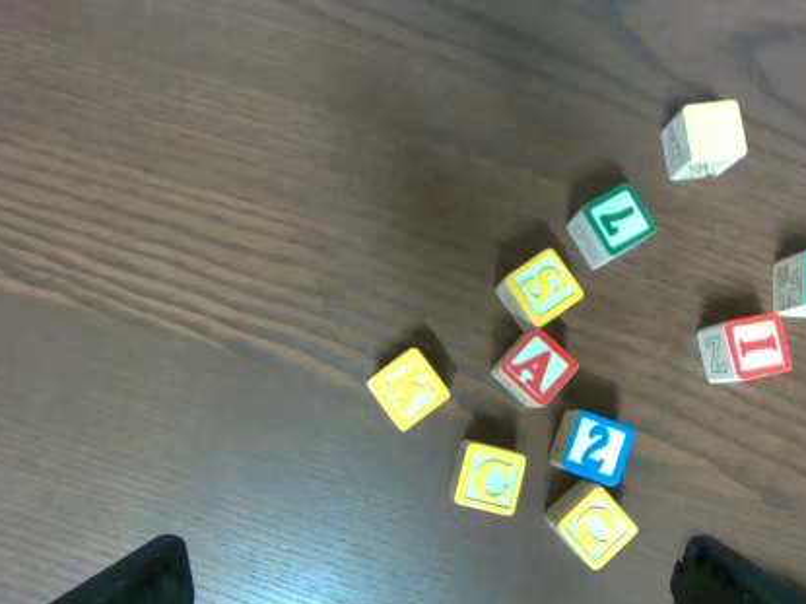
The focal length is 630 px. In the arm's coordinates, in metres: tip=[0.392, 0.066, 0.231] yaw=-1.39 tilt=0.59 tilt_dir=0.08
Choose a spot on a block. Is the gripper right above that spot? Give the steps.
Block: pixel (702, 136)
Going straight down, the gripper lands at: (393, 471)
Error right in the image ≈ 0.156 m
Error up in the image ≈ 0.174 m
Image right, in the arm's axes = (cos(yaw), sin(yaw)) = (cos(-1.39), sin(-1.39)) = (0.180, -0.984)
Image up, in the arm's axes = (-sin(yaw), cos(yaw)) = (0.984, 0.180)
Move = error right * image right + error up * image up = 0.156 * (0.180, -0.984) + 0.174 * (0.984, 0.180) = (0.199, -0.122) m
Goal = tip + move = (0.392, 0.066) + (0.199, -0.122) = (0.591, -0.056) m
Length of the move = sqrt(0.199^2 + (-0.122)^2) = 0.233 m
Lined up (within 0.02 m)? 0.233 >= 0.02, so no
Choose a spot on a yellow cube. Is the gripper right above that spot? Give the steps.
Yellow cube: pixel (408, 387)
Going straight down, the gripper lands at: (393, 471)
Error right in the image ≈ 0.007 m
Error up in the image ≈ 0.042 m
Image right, in the arm's axes = (cos(yaw), sin(yaw)) = (cos(-1.39), sin(-1.39)) = (0.180, -0.984)
Image up, in the arm's axes = (-sin(yaw), cos(yaw)) = (0.984, 0.180)
Move = error right * image right + error up * image up = 0.007 * (0.180, -0.984) + 0.042 * (0.984, 0.180) = (0.043, 0.001) m
Goal = tip + move = (0.392, 0.066) + (0.043, 0.001) = (0.435, 0.067) m
Length of the move = sqrt(0.043^2 + 0.001^2) = 0.043 m
Lined up (within 0.02 m)? 0.043 >= 0.02, so no
